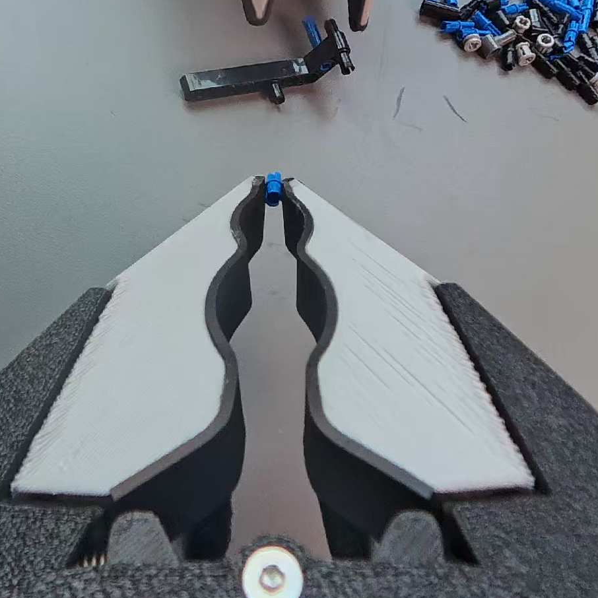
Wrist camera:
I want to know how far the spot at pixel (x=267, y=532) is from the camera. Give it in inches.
6.5 inches
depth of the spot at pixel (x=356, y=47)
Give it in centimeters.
21.9 centimeters
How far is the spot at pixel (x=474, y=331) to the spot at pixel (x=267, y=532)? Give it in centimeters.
10.5 centimeters
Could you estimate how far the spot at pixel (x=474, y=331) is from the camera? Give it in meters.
0.089 meters
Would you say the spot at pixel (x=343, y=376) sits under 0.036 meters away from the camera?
no
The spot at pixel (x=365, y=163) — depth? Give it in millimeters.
204 millimeters
